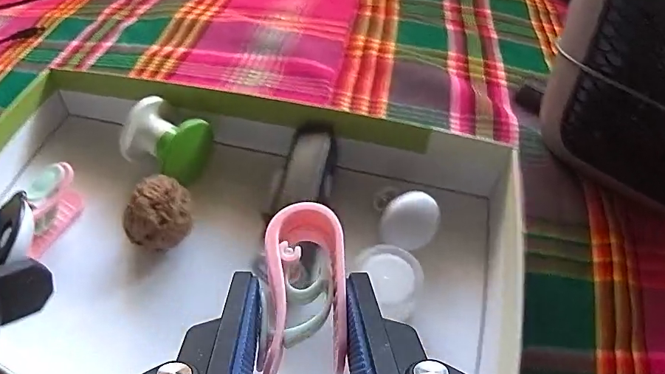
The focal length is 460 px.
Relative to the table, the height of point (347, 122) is 32 mm.
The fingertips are 41 mm off the table.
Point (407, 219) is 22 mm above the table.
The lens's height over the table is 162 mm.
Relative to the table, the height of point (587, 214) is 0 mm.
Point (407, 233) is 18 mm above the table.
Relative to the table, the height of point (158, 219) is 25 mm.
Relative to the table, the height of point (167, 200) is 26 mm.
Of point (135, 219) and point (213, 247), point (135, 219) is higher.
